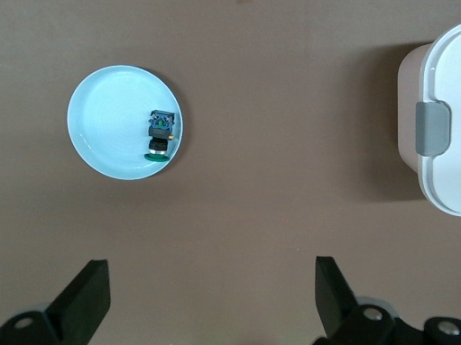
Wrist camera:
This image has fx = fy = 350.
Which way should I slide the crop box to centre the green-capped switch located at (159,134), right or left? Left.
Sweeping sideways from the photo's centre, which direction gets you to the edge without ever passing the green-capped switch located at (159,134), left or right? Right.
